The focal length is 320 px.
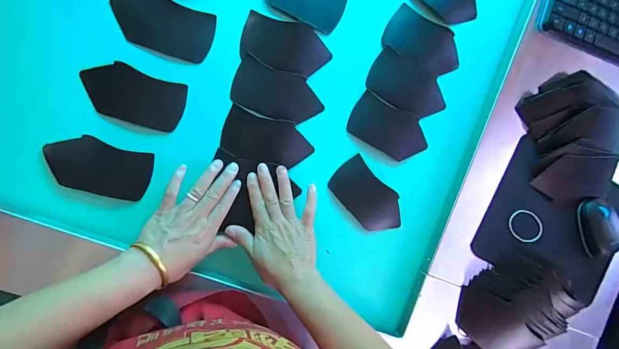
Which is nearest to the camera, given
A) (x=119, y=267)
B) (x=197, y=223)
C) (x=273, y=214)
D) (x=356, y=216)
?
(x=119, y=267)

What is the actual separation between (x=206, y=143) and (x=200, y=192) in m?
0.078

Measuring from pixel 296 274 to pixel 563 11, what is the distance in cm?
55.4

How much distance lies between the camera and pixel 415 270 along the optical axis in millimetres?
514

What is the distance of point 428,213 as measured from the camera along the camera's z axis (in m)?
0.518

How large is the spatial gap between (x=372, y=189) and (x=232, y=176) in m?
0.213

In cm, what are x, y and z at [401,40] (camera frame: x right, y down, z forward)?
(13.9, -20.2, 49.1)

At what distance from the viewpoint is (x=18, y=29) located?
42.1cm

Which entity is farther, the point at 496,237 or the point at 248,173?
the point at 496,237

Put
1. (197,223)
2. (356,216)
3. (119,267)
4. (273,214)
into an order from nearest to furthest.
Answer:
(119,267), (197,223), (273,214), (356,216)

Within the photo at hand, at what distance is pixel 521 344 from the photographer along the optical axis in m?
0.496

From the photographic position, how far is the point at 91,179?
44.0cm

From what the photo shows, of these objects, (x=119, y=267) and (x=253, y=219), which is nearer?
(x=119, y=267)

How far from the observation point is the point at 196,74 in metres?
0.456

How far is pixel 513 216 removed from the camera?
51.4 cm

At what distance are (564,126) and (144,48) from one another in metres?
0.620

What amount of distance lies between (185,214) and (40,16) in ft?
1.078

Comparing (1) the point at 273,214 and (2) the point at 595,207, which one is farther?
(2) the point at 595,207

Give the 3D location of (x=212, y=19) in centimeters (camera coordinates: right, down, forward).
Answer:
(-13.5, -21.6, 45.1)

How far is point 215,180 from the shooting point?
43.0 centimetres

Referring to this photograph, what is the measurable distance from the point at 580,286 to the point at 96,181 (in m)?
0.759

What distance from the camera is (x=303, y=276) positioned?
409 millimetres

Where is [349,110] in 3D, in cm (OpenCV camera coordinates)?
(6.1, -9.8, 49.5)
